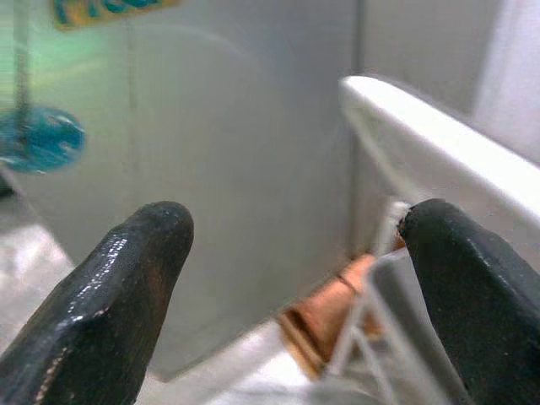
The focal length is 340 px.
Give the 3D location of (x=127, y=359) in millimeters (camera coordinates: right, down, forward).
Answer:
(-28, 32, 66)

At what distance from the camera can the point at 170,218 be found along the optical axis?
87 mm

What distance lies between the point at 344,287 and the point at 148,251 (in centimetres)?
78.3

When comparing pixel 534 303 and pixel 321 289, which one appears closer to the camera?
pixel 534 303

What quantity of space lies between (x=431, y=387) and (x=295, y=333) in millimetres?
499

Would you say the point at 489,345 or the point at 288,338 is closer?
the point at 489,345

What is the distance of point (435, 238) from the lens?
8.4 cm

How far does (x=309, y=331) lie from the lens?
817 mm

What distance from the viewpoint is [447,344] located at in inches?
3.11

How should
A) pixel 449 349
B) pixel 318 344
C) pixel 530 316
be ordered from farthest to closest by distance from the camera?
pixel 318 344
pixel 449 349
pixel 530 316

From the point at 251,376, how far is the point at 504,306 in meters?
0.878

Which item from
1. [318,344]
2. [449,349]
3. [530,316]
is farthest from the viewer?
[318,344]

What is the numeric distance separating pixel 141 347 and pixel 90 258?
0.021 metres

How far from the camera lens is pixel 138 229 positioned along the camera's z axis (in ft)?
0.252

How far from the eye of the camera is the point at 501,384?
0.063 m

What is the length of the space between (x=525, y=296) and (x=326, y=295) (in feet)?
2.518

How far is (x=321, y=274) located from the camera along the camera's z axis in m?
0.810

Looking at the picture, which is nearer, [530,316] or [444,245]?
[530,316]

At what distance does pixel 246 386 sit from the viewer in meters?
0.811

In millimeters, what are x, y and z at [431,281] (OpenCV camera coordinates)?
(41, 21, 86)

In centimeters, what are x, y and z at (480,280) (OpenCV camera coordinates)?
(4.2, 1.7, 6.7)

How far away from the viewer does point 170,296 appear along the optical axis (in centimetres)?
9.0

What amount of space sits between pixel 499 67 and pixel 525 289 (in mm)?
798
